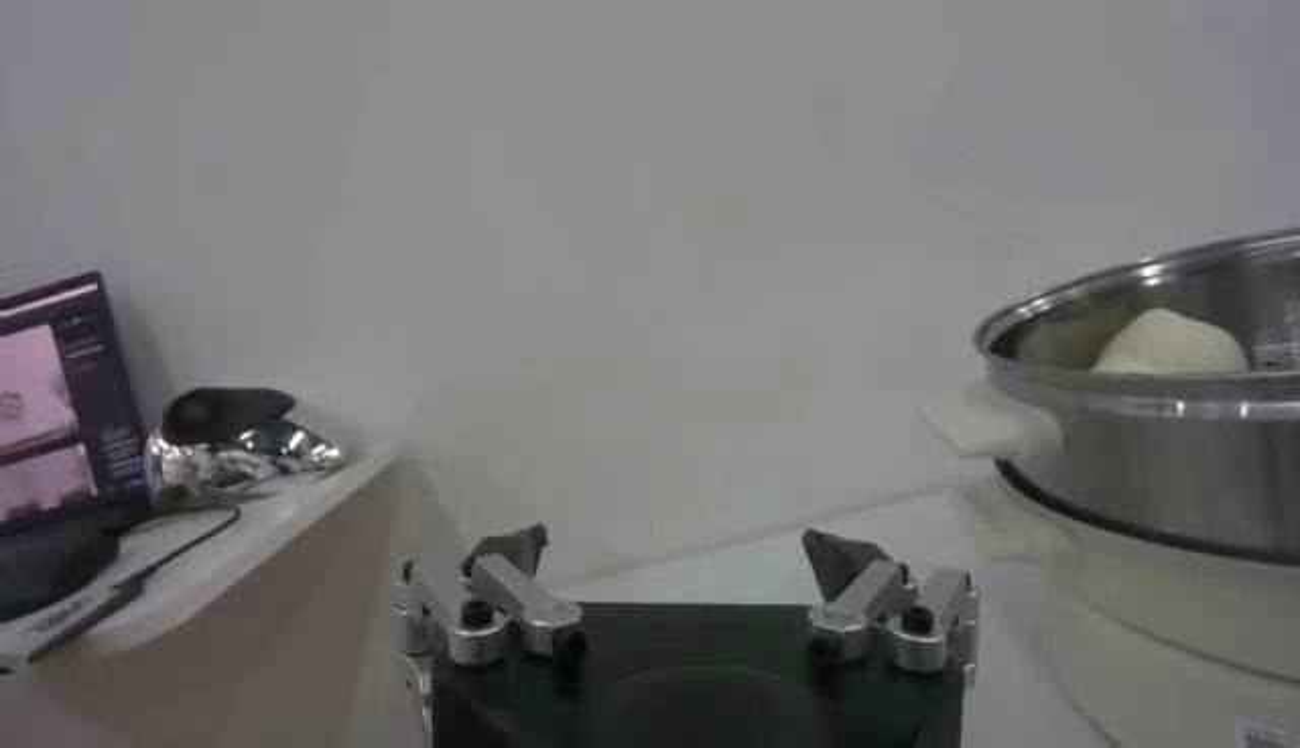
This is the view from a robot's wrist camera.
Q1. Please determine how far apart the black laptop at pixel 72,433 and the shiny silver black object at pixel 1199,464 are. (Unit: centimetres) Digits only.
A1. 92.2

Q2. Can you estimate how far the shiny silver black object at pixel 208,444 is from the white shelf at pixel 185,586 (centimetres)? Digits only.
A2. 25.6

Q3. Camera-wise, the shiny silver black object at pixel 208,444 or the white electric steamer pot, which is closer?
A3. white electric steamer pot

